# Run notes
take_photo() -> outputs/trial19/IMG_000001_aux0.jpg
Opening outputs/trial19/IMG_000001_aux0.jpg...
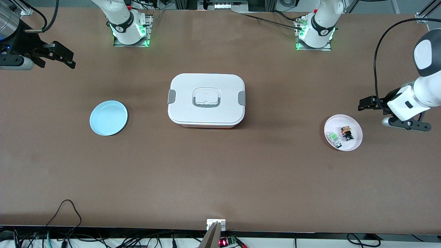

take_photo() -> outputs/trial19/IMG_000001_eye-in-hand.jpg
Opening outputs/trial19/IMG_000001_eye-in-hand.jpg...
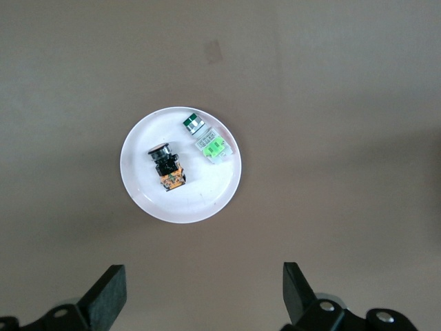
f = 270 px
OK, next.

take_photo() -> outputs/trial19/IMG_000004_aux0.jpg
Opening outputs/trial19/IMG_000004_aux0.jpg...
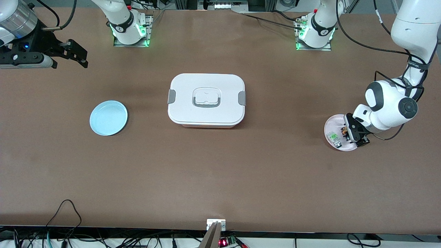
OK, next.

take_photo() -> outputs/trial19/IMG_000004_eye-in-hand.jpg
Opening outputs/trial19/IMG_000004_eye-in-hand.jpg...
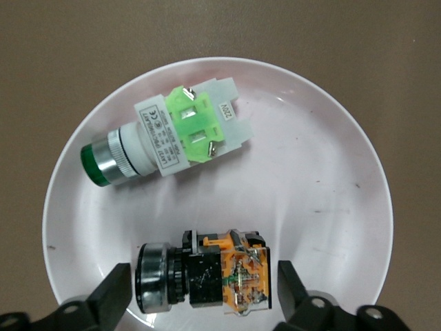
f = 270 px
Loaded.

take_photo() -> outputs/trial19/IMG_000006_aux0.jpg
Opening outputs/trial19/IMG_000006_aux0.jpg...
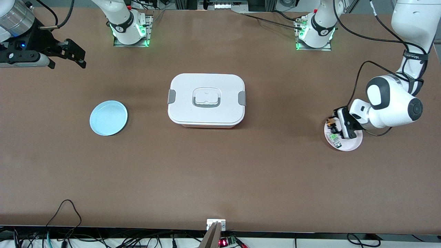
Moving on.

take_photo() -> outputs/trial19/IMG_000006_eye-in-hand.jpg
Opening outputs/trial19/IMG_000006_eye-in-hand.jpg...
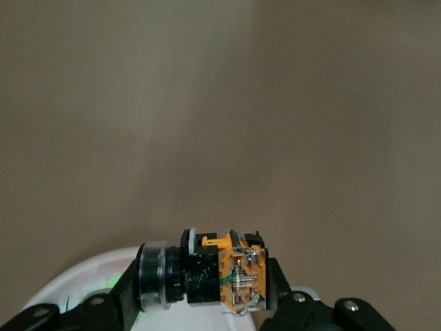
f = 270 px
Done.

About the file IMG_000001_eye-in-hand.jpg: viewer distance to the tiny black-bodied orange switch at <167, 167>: 0.396 meters
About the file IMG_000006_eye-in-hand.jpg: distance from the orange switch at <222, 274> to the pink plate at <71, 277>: 0.123 meters
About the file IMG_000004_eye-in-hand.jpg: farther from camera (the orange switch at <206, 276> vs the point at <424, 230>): The point at <424, 230>
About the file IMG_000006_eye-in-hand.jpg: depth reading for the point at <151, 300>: 0.128 meters
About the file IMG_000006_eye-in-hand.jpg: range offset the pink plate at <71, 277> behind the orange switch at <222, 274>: 0.057 meters
